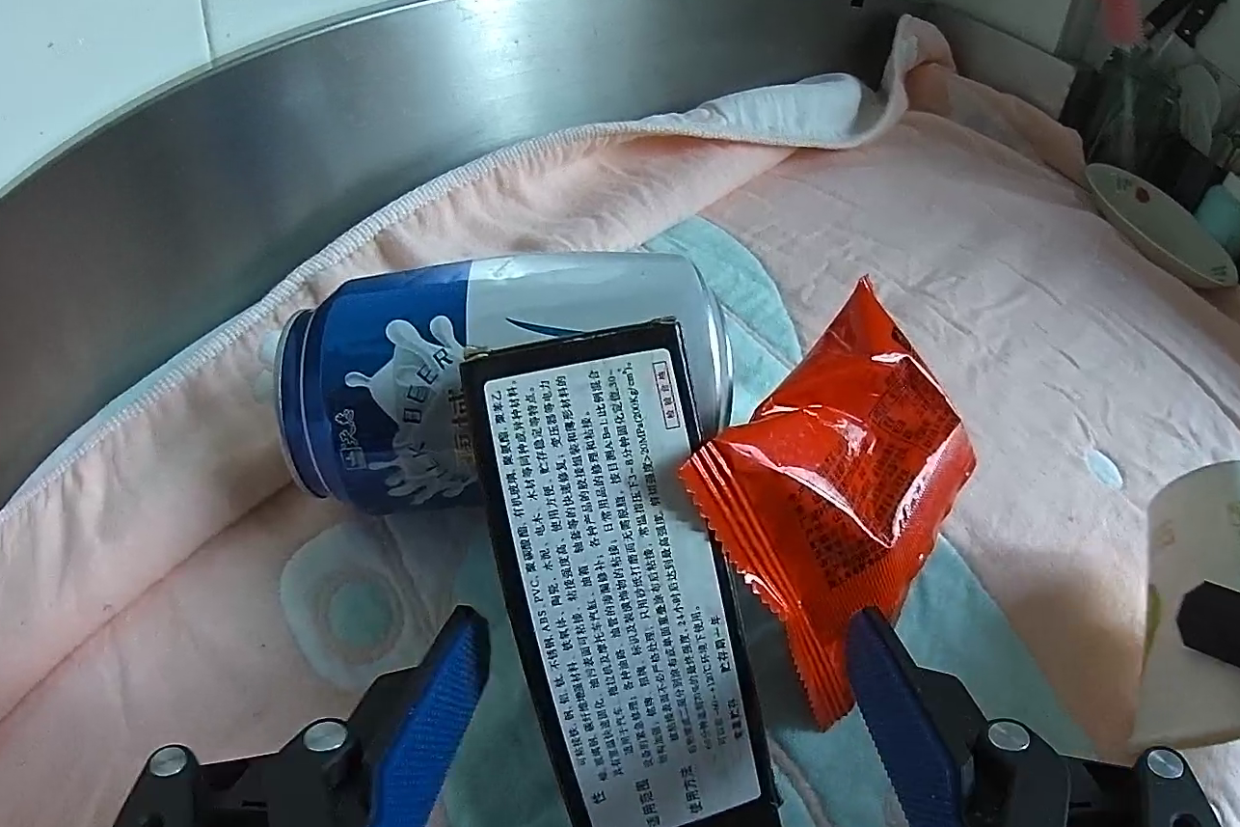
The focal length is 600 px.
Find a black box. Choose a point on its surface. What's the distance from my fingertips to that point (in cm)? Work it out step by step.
Where the fingertips would meet: at (667, 615), depth ≈ 13.1 cm
Black box: at (618, 596), depth ≈ 10.7 cm
Forward = object depth - fingertip depth = 10.7 - 13.1 = -2.4 cm
Right of the fingertips ≈ -0.9 cm
Down from the fingertips ≈ -1.0 cm
Total distance = sqrt(forward^2 + right^2 + down^2) = sqrt((-2.4)^2 + (-0.9)^2 + (-1.0)^2) = 2.8 cm
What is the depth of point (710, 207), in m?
0.286
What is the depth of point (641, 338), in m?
0.113
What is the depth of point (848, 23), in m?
0.363
